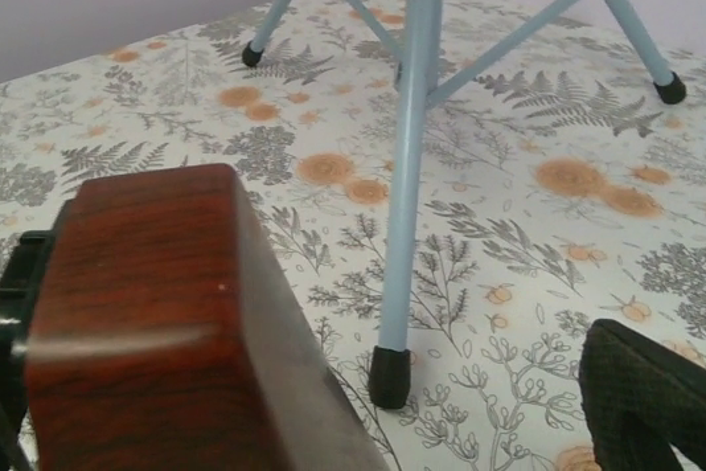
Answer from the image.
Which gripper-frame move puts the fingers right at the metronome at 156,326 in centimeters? 1.7 to the left / 2.7 up / 2.2 back
